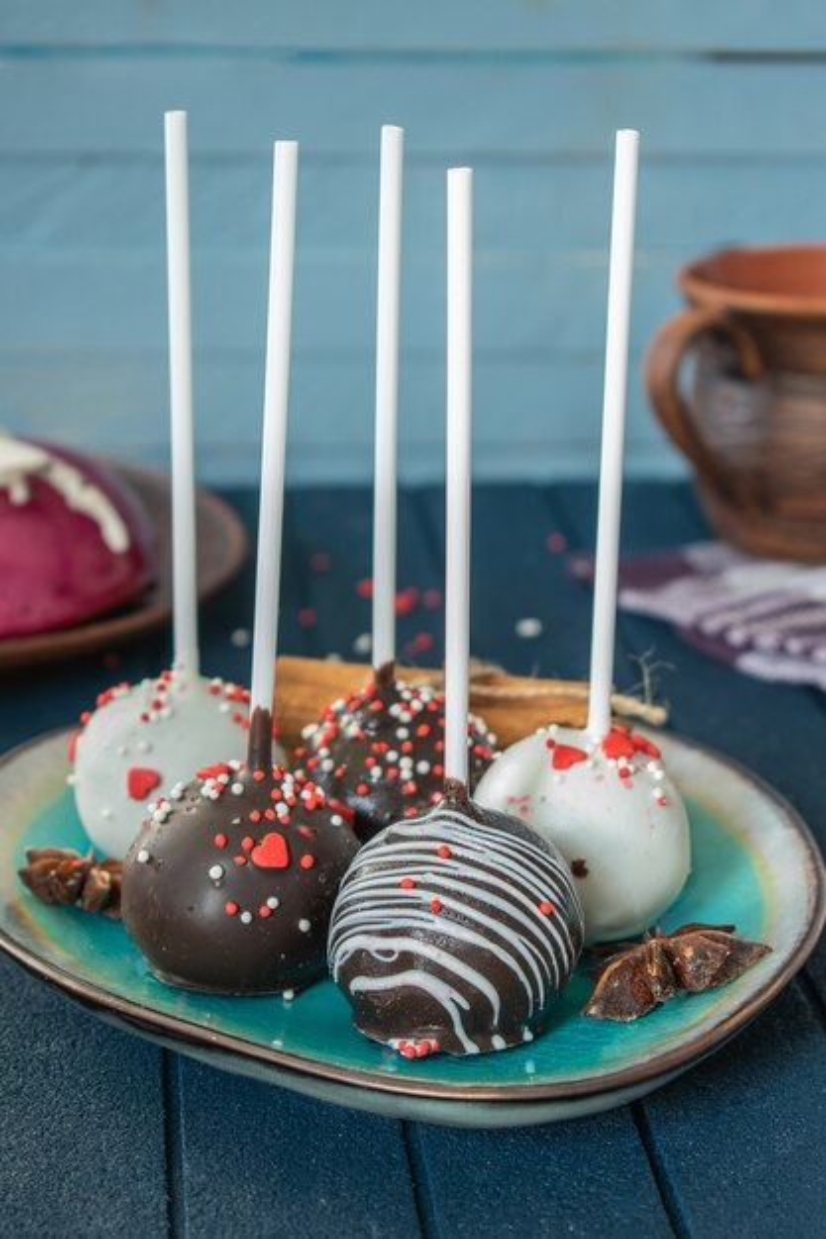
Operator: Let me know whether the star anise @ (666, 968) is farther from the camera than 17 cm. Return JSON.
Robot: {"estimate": true}
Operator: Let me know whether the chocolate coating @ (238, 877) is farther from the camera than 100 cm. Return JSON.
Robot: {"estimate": false}
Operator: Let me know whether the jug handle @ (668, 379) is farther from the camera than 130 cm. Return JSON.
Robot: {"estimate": false}
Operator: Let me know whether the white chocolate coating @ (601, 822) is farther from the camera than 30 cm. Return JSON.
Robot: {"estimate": true}
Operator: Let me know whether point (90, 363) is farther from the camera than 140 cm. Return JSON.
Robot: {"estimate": false}
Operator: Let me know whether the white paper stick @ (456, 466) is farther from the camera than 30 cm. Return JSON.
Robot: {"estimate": true}
